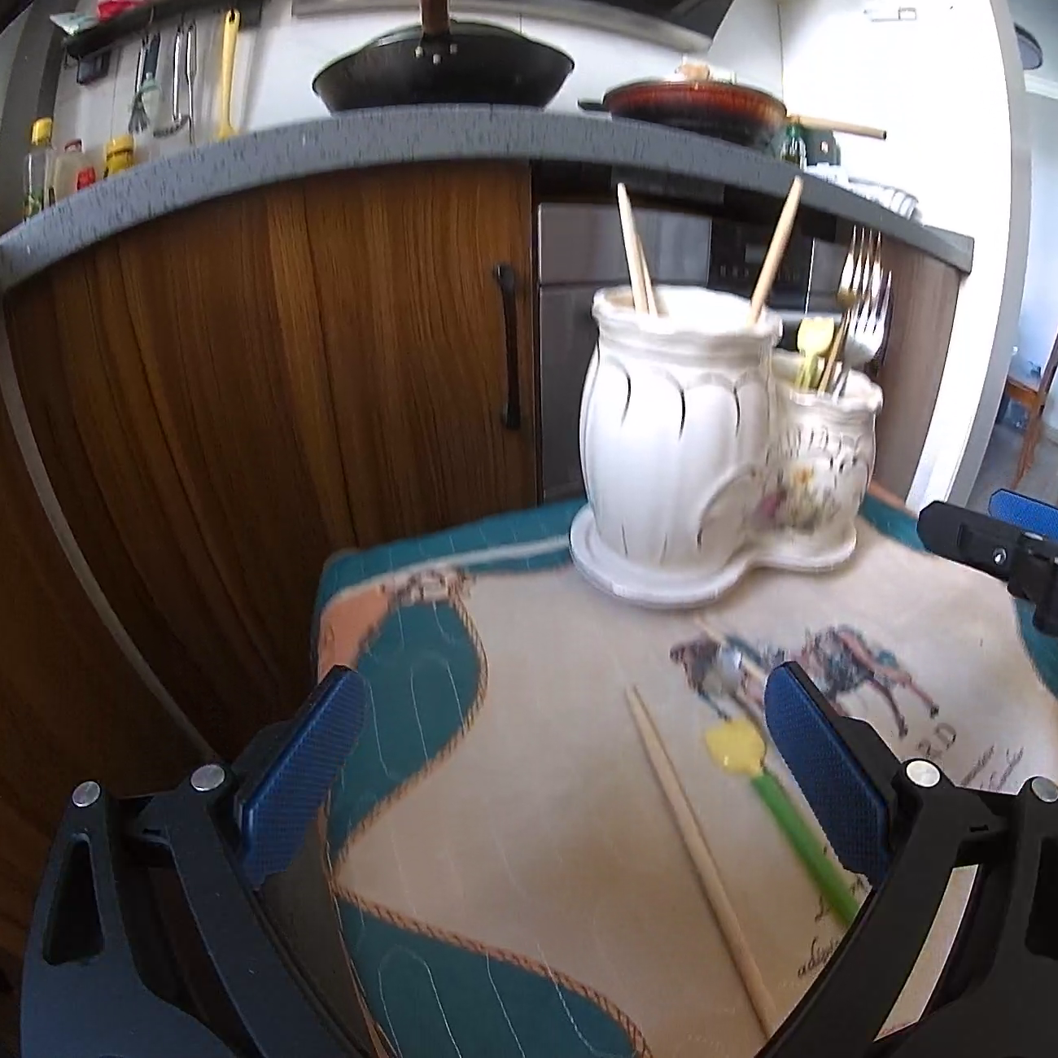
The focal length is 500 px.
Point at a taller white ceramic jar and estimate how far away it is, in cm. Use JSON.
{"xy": [677, 402], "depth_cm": 18.9}
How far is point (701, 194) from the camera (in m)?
0.53
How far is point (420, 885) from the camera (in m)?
0.14
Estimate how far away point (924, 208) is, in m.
0.73
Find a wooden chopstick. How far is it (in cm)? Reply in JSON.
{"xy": [658, 758], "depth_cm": 19.1}
